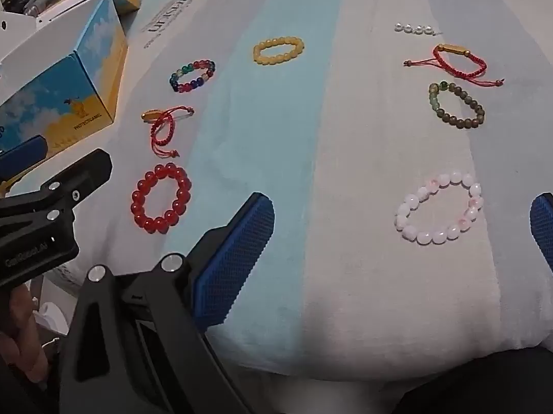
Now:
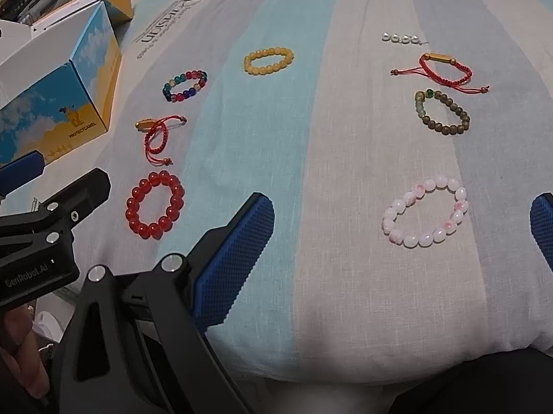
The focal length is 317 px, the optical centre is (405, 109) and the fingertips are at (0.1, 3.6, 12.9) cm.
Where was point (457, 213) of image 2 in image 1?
[471, 209]
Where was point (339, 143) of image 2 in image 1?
[351, 136]
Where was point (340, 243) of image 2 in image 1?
[351, 239]
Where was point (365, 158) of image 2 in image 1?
[377, 152]
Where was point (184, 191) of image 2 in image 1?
[191, 184]
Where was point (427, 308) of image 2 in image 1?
[439, 306]
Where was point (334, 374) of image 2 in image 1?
[344, 371]
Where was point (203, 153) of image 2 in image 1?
[210, 145]
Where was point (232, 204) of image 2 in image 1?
[238, 200]
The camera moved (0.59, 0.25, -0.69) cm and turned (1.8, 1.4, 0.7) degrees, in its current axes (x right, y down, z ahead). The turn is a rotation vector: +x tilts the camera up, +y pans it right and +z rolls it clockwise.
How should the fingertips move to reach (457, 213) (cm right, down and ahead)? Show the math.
Same point in image 1: (471, 209)
Lens distortion: small
With the camera's turn undone = (471, 209) rotated by (-1.8, -1.4, -0.7) degrees = (465, 219)
Disparity in x = 465 - 457 = 8 px, too small to triangulate
Estimated depth ~ 25.8 cm
Right of the camera ~ 4.4 cm
Down from the camera ~ 8.8 cm
From the fingertips = (right, down, depth) - fingertips = (4.4, 8.8, 25.8) - (0.1, 3.6, 12.9) = (4.3, 5.2, 12.9) cm
If I closed now, would that point be between the fingertips? no
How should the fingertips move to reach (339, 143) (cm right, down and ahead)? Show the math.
Same point in image 1: (351, 136)
Lens distortion: small
With the camera's turn undone = (351, 136) rotated by (-1.8, -1.4, -0.7) degrees = (343, 147)
Disparity in x = 343 - 339 = 4 px, too small to triangulate
Estimated depth ~ 30.8 cm
Right of the camera ~ -6.6 cm
Down from the camera ~ 3.4 cm
From the fingertips = (right, down, depth) - fingertips = (-6.6, 3.4, 30.8) - (0.1, 3.6, 12.9) = (-6.7, -0.2, 17.9) cm
If I closed now, would that point be between the fingertips? no
